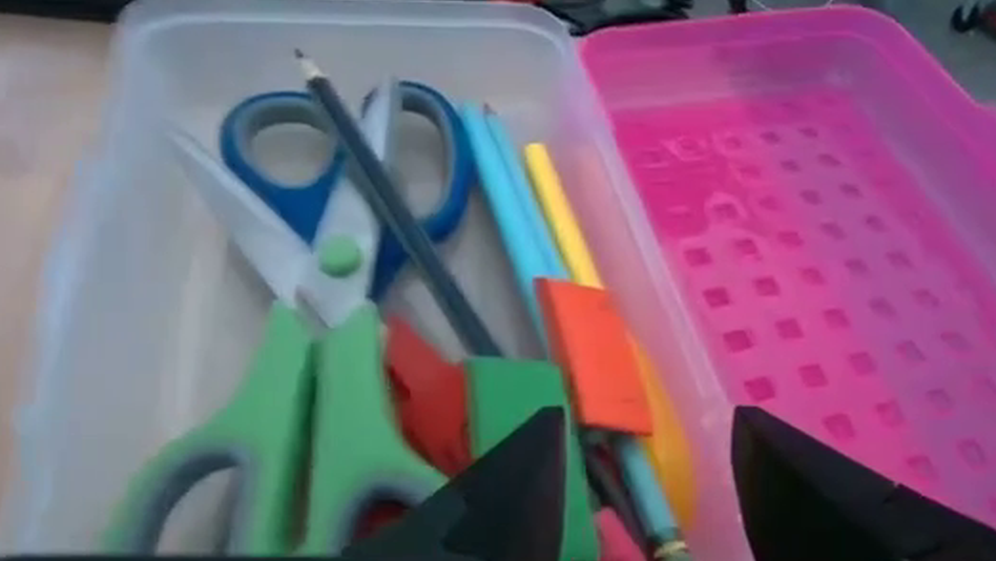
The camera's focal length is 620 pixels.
Which half of the photo would you search to find the scissors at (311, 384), left or right?
left
Suppose a camera move to centre the scissors is too large. Which side of centre will the scissors end up on, left or right?
right
